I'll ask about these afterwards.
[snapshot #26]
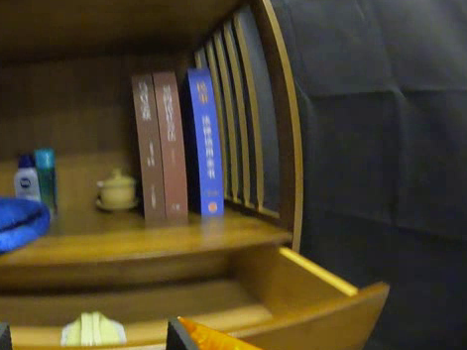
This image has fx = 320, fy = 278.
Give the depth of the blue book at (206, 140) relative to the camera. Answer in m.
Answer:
The distance from the camera to the blue book at (206, 140) comes out to 0.527 m.
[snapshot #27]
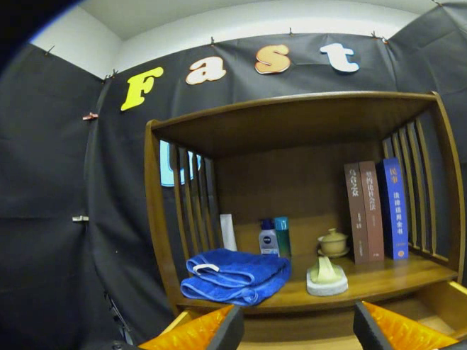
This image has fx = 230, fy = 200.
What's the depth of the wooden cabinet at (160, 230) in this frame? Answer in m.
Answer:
The distance from the camera to the wooden cabinet at (160, 230) comes out to 0.392 m.
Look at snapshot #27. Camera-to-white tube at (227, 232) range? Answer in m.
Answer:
The picture puts the white tube at (227, 232) at a depth of 0.621 m.
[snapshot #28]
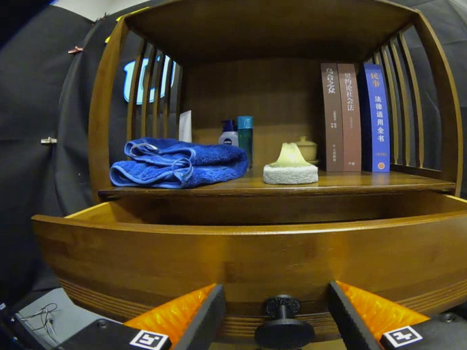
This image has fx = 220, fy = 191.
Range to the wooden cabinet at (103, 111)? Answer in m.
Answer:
In camera coordinates, the wooden cabinet at (103, 111) has a depth of 0.295 m.
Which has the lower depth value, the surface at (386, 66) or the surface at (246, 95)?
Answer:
Out of the surface at (386, 66) and the surface at (246, 95), closest to the camera is the surface at (386, 66).
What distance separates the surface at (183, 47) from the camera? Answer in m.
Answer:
The depth of the surface at (183, 47) is 0.478 m.
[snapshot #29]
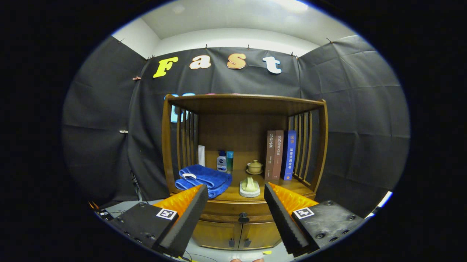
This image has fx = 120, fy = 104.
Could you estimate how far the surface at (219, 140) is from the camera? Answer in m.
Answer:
In this image, the depth of the surface at (219, 140) is roughly 0.687 m.
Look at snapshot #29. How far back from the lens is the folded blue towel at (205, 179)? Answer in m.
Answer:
From where the picture was taken, the folded blue towel at (205, 179) is about 0.393 m away.
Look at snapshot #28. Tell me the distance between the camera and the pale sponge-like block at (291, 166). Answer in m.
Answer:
The distance from the camera to the pale sponge-like block at (291, 166) comes out to 0.273 m.
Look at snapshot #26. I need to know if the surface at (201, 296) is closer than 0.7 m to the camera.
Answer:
yes
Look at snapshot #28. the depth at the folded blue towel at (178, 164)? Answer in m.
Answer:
The folded blue towel at (178, 164) sits 0.298 m from the camera.
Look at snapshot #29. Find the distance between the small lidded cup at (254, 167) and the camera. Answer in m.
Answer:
The picture puts the small lidded cup at (254, 167) at a depth of 0.580 m.
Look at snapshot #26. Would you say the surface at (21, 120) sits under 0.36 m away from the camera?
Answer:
no
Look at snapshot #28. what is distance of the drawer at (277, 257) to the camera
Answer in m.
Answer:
The drawer at (277, 257) appears at a camera distance of 0.127 m.
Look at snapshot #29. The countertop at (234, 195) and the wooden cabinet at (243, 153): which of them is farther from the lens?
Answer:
Comparing how far the countertop at (234, 195) and the wooden cabinet at (243, 153) are from the camera, the farther is the wooden cabinet.
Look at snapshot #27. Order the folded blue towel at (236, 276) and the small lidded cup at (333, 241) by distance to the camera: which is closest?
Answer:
Of the two, the folded blue towel at (236, 276) and the small lidded cup at (333, 241), the one nearest the camera is the folded blue towel.
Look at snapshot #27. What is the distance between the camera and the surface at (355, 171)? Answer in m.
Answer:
Judging by eye, the surface at (355, 171) is 0.481 m from the camera.
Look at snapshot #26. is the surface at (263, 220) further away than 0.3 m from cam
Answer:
yes
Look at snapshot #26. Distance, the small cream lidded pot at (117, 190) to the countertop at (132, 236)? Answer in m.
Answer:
The estimated distance from the countertop at (132, 236) to the small cream lidded pot at (117, 190) is 0.178 m.
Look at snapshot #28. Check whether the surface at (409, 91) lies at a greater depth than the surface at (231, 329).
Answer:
yes
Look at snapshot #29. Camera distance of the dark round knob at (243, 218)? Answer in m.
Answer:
The picture puts the dark round knob at (243, 218) at a depth of 0.305 m.
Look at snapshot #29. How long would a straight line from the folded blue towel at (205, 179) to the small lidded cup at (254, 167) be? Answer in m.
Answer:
The folded blue towel at (205, 179) and the small lidded cup at (254, 167) are 0.282 m apart.
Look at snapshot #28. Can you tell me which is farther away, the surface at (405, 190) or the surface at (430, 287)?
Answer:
Ranking the surface at (405, 190) and the surface at (430, 287) by depth, the farther comes out as the surface at (405, 190).
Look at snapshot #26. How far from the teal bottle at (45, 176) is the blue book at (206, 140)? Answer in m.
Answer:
The 3D distance between the blue book at (206, 140) and the teal bottle at (45, 176) comes to 0.301 m.
